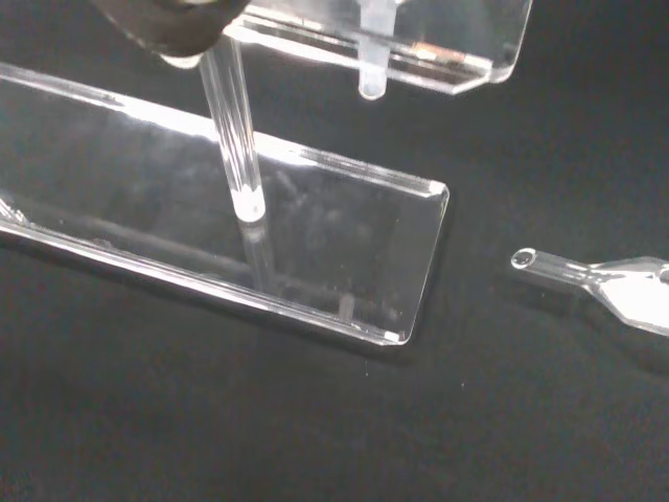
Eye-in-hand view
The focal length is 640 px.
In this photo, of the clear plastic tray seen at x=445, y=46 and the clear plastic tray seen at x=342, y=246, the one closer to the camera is the clear plastic tray seen at x=445, y=46.
